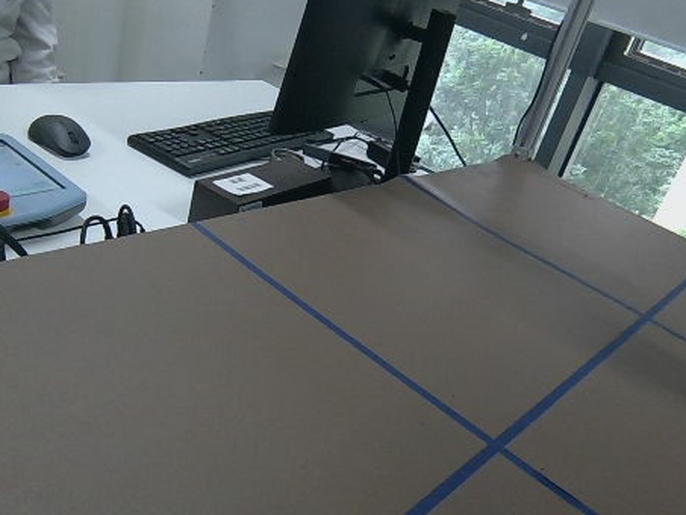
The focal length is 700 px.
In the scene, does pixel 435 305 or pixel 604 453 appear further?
pixel 435 305

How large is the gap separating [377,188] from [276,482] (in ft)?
1.966

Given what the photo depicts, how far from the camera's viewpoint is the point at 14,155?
3.174 feet

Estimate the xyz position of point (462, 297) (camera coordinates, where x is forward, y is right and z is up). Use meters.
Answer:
(0.786, 0.134, -0.045)

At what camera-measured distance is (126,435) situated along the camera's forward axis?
0.473 metres

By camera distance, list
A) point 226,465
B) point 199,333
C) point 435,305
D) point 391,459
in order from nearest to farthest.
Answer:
point 226,465
point 391,459
point 199,333
point 435,305

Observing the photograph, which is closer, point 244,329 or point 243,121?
point 244,329

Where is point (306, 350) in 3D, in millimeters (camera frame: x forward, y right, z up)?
(615, -32, -82)

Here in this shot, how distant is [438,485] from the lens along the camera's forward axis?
1.684 feet

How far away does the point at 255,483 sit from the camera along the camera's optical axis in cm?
46.6

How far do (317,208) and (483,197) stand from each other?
326 millimetres

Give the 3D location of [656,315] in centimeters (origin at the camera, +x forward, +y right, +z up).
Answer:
(88.2, 39.1, -7.3)

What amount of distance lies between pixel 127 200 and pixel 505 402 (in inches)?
24.04

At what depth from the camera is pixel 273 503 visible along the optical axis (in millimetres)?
456

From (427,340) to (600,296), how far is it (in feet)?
1.045

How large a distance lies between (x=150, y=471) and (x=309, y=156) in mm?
852

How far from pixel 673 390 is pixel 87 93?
1.105 m

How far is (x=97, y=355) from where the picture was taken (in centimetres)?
53.7

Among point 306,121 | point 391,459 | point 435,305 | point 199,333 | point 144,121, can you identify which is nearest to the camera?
point 391,459

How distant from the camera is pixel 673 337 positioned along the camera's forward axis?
0.842 meters

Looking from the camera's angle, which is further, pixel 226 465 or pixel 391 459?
pixel 391 459

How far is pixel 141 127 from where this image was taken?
1240 mm

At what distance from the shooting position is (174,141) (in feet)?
3.860
